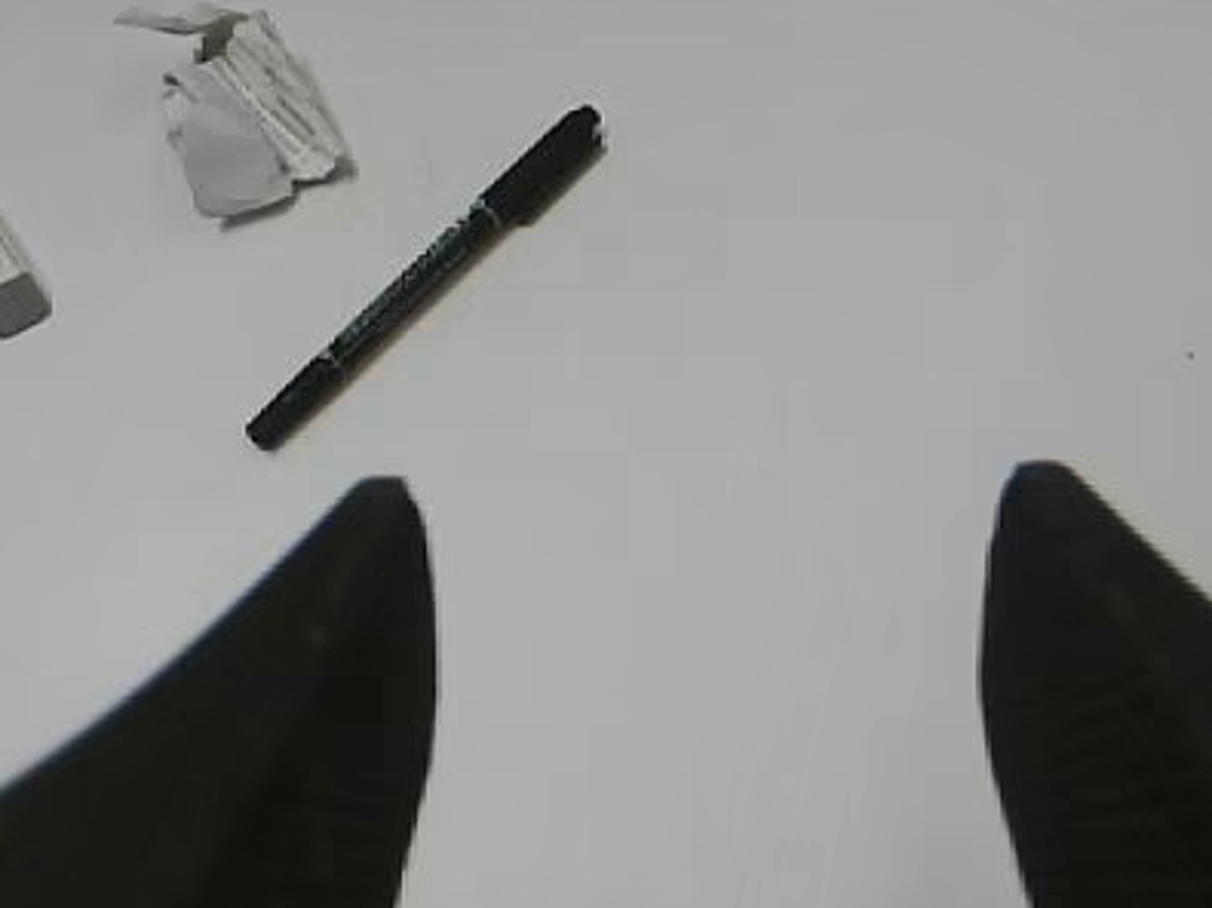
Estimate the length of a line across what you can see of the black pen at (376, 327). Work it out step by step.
Real span ≈ 13.5 cm
Edges: (254, 441), (601, 120)
Span in the image = √((601 − 254)² + (441 − 120)²) = 473 px
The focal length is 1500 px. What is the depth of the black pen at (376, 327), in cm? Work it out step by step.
Depth = focal length × real span / span in the image = 1500 × 13.5 / 473 = 42.8 cm
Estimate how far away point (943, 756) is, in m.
0.339
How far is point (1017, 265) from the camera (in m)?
0.424
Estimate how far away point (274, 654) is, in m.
0.090
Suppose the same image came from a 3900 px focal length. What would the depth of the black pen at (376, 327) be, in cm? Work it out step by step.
Depth = focal length × real span / span in the image = 3900 × 13.5 / 473 = 111.3 cm
